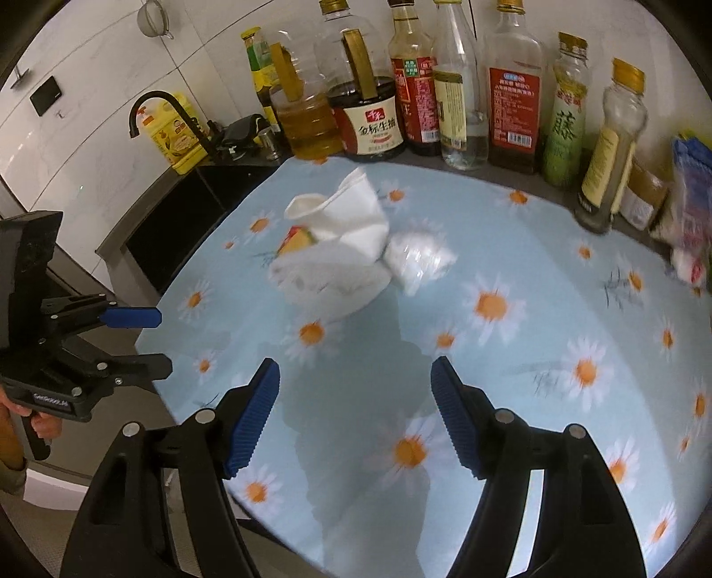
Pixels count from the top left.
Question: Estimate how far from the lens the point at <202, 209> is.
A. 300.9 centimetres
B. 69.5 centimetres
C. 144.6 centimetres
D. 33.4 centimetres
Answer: B.

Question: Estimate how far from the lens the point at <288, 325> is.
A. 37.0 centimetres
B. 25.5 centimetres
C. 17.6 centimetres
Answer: B.

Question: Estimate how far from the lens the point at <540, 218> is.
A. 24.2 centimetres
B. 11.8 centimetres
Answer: A.

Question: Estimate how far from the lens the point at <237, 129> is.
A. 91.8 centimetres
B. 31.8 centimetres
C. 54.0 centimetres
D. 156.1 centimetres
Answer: C.

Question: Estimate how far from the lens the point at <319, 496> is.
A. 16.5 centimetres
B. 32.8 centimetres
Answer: A.

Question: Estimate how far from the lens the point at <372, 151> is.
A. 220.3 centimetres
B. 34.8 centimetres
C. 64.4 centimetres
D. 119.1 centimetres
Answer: B.

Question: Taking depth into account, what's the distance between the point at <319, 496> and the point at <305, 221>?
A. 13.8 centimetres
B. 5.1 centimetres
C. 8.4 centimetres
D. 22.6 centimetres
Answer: D.

